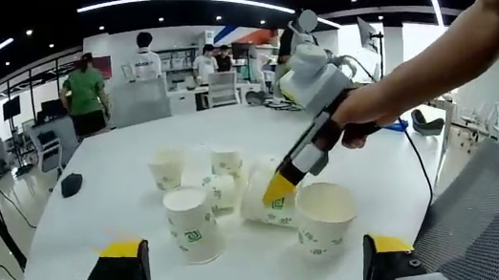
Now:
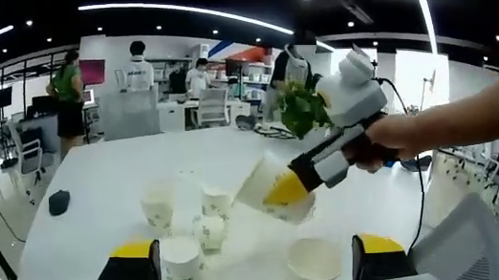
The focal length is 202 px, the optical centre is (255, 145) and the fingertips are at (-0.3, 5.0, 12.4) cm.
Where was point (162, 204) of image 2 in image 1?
[171, 164]
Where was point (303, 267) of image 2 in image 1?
[315, 209]
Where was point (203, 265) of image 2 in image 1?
[209, 215]
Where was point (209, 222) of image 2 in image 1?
[220, 182]
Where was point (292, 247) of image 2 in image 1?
[302, 190]
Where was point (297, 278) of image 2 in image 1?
[310, 223]
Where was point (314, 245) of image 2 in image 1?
[327, 188]
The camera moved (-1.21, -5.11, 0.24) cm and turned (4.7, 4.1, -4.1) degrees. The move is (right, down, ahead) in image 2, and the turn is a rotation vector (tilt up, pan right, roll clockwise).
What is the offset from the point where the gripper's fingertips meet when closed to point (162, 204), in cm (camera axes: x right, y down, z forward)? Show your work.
In image 1: (171, 164)
Lens distortion: too large to triangulate
Estimated depth ~ 30.5 cm
Right of the camera ~ -15.8 cm
Down from the camera ~ 10.0 cm
From the fingertips = (right, down, depth) - fingertips = (-15.8, 10.0, 30.5) - (-0.3, 5.0, 12.4) = (-15.5, 5.0, 18.1) cm
Would the fingertips close on that exact spot? no
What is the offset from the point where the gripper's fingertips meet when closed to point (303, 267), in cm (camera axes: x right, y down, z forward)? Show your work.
In image 1: (315, 209)
Lens distortion: too large to triangulate
Estimated depth ~ 19.3 cm
Right of the camera ~ 5.4 cm
Down from the camera ~ 13.8 cm
From the fingertips = (right, down, depth) - fingertips = (5.4, 13.8, 19.3) - (-0.3, 5.0, 12.4) = (5.7, 8.8, 6.9) cm
Would the fingertips close on that exact spot? no
